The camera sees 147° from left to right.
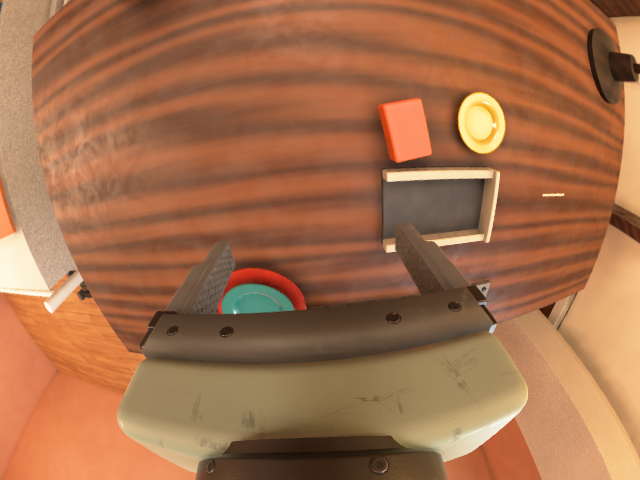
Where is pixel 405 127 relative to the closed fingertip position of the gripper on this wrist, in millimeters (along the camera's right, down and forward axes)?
(103, -133, 93)

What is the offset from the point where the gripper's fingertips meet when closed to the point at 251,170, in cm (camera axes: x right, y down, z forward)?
(-8.2, -9.1, 13.7)

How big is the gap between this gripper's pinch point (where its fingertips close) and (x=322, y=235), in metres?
0.183

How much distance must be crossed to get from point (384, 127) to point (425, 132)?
50mm

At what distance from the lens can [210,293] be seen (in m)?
0.122

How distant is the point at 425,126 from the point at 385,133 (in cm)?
5.0

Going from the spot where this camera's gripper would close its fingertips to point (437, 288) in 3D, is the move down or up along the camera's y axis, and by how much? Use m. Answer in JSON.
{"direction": "down", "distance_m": 0.018}

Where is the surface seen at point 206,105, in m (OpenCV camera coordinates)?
(-0.142, -0.168, 0.259)

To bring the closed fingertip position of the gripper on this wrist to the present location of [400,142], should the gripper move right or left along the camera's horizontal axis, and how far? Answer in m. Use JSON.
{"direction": "right", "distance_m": 0.098}

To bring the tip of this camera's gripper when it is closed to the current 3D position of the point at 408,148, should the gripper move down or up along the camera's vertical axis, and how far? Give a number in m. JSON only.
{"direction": "up", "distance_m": 0.111}

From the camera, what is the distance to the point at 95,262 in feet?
1.159

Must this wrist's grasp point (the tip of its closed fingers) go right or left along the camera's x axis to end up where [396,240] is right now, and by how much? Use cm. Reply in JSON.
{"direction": "right", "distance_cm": 5.6}

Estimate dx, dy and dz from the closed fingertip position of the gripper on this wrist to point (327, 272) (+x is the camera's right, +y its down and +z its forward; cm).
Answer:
(1.6, 4.6, 21.0)

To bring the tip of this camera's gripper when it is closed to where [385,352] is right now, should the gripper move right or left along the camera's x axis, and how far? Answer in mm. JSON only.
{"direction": "right", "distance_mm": 22}

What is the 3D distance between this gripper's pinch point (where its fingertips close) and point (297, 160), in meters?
0.170

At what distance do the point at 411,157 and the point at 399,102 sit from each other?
6.7 centimetres

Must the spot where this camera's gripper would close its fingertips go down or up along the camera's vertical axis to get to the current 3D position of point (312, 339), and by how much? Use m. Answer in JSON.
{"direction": "down", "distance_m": 0.024}

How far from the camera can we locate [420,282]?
4.79 inches

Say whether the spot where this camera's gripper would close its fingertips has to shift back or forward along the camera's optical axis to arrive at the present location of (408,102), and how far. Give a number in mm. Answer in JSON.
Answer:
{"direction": "forward", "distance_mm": 79}

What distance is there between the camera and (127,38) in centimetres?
19.4
